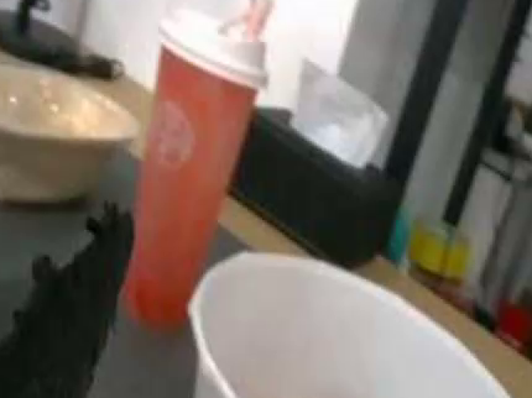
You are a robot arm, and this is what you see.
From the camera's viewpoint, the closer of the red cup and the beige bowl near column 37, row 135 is the red cup.
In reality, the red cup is seven centimetres wide.
